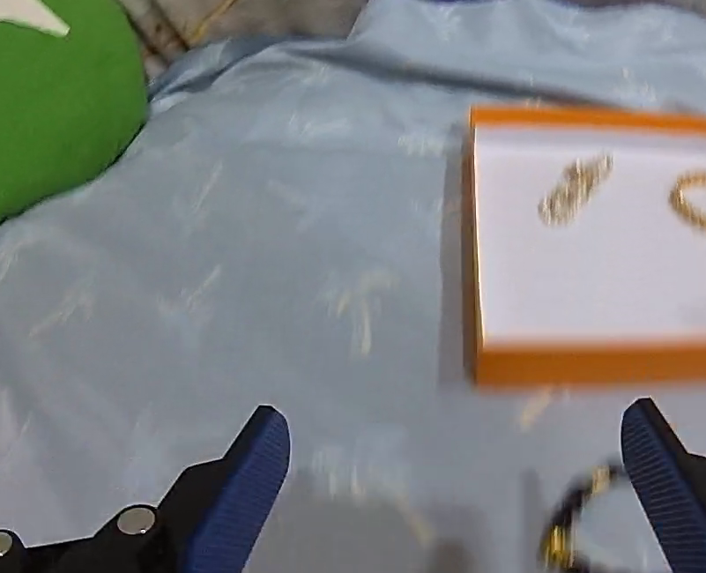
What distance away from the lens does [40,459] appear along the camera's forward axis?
0.210 meters

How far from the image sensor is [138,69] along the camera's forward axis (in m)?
0.450

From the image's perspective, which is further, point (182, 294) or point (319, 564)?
point (182, 294)

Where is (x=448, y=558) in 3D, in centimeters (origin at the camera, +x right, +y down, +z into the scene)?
(2.9, 9.4, 16.8)

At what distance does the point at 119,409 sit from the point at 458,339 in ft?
0.522

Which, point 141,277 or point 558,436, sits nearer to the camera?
point 558,436

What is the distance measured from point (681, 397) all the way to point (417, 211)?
0.178 m

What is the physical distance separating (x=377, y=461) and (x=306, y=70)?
13.18 inches

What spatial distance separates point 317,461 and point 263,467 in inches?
4.13

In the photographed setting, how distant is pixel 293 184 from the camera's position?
32.9 centimetres

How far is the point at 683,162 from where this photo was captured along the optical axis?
0.317 metres

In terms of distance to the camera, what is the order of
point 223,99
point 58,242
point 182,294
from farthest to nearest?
point 223,99 → point 58,242 → point 182,294

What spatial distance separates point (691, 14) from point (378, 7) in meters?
0.281

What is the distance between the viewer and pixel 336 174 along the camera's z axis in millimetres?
341

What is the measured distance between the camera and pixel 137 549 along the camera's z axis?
72mm

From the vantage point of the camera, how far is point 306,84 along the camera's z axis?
1.365 feet

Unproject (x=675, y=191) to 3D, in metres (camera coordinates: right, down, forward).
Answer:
(0.198, -0.059, 0.291)

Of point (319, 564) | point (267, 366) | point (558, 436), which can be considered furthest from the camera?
point (267, 366)

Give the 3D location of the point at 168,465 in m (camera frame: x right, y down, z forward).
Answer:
(-0.078, 0.073, 0.207)

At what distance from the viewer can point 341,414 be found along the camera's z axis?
21.8 cm

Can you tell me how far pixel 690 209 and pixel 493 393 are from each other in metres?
0.179

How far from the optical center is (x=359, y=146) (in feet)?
1.207

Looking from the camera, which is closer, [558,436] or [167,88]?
[558,436]
